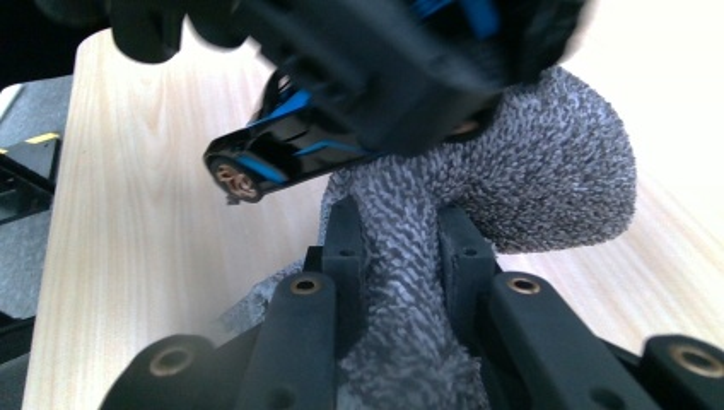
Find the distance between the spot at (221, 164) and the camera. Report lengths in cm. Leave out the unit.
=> 12.9
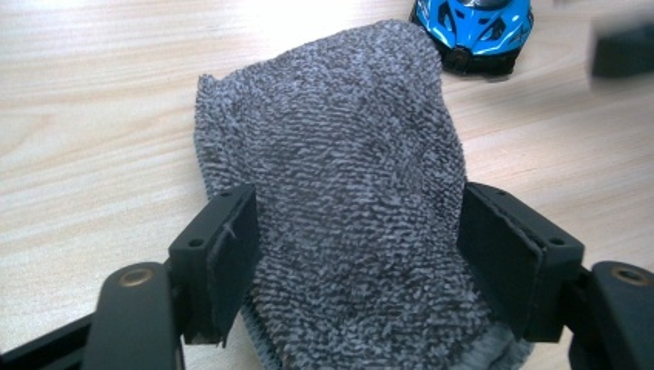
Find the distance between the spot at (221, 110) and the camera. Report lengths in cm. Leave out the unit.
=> 11.6
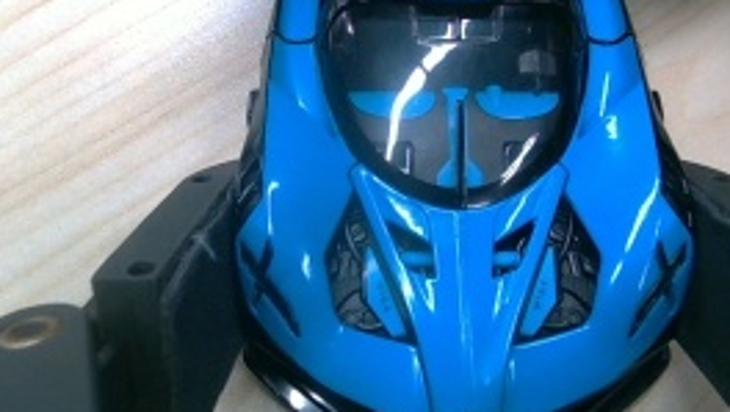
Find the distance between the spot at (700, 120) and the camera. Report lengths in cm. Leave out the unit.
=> 12.1
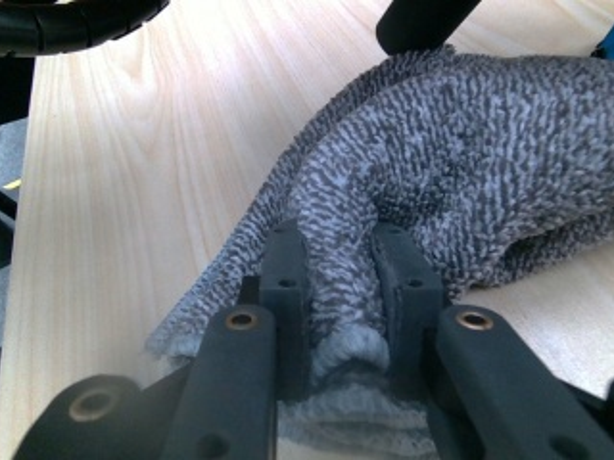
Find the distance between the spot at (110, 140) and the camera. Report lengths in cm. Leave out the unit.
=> 20.8
